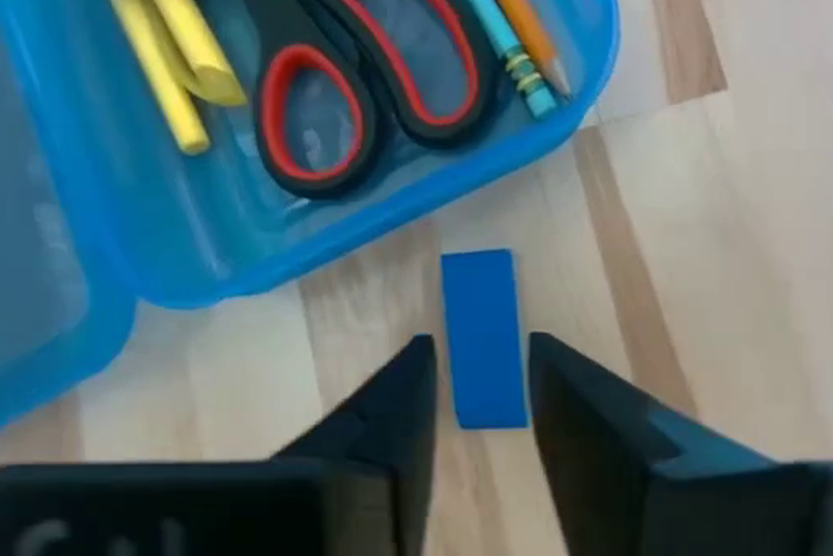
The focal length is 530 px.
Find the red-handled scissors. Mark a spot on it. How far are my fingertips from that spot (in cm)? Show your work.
Where the fingertips would meet: at (481, 358), depth ≈ 11.0 cm
Red-handled scissors: at (300, 50), depth ≈ 14.9 cm
Forward = object depth - fingertip depth = 14.9 - 11.0 = 3.9 cm
Right of the fingertips ≈ -4.7 cm
Down from the fingertips ≈ -8.0 cm
Straight-line distance = sqrt(forward^2 + right^2 + down^2) = sqrt(3.9^2 + (-4.7)^2 + (-8.0)^2) = 10.1 cm
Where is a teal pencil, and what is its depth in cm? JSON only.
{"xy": [522, 71], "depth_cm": 13.9}
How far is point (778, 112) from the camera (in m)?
0.127
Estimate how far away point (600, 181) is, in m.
0.139
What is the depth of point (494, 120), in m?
0.145
